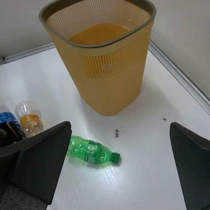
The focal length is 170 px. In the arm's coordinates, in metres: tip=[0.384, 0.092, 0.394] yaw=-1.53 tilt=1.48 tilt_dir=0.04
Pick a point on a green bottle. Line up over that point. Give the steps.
Green bottle: at (92, 151)
Where the gripper would land: (124, 191)
Gap right in the image: about -0.086 m
Gap up in the image: about 0.093 m
Image right, in the arm's axes = (cos(yaw), sin(yaw)) = (cos(-1.53), sin(-1.53)) = (0.041, -0.999)
Image up, in the arm's axes = (-sin(yaw), cos(yaw)) = (0.999, 0.041)
Move = gap right * image right + gap up * image up = -0.086 * (0.041, -0.999) + 0.093 * (0.999, 0.041) = (0.089, 0.090) m
Goal = tip + move = (0.384, 0.092) + (0.089, 0.090) = (0.473, 0.182) m
Distance to move = sqrt(0.089^2 + 0.090^2) = 0.127 m
Already lined up (within 0.02 m)? 0.127 >= 0.02, so no
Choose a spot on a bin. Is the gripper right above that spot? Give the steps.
Bin: at (105, 74)
Where the gripper would land: (124, 191)
Gap right in the image: about -0.045 m
Gap up in the image: about 0.227 m
Image right, in the arm's axes = (cos(yaw), sin(yaw)) = (cos(-1.53), sin(-1.53)) = (0.041, -0.999)
Image up, in the arm's axes = (-sin(yaw), cos(yaw)) = (0.999, 0.041)
Move = gap right * image right + gap up * image up = -0.045 * (0.041, -0.999) + 0.227 * (0.999, 0.041) = (0.225, 0.054) m
Goal = tip + move = (0.384, 0.092) + (0.225, 0.054) = (0.609, 0.146) m
Distance to move = sqrt(0.225^2 + 0.054^2) = 0.231 m
Lined up (within 0.02 m)? 0.231 >= 0.02, so no
